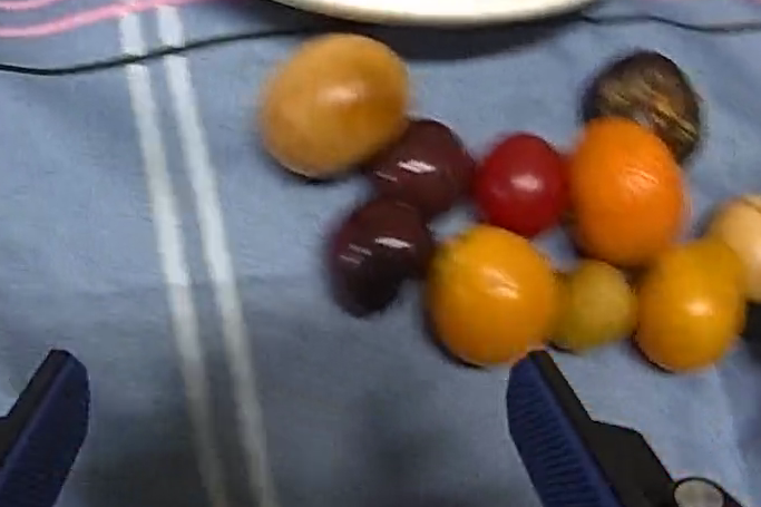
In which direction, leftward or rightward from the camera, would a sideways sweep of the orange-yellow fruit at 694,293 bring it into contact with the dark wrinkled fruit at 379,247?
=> Leftward.
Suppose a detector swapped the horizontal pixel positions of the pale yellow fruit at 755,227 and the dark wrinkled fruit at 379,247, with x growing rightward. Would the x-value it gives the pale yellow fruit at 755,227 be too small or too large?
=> Too small.
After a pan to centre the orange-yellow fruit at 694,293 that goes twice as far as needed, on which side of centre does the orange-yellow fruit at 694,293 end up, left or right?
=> Left.
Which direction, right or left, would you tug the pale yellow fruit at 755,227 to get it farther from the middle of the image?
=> Right.
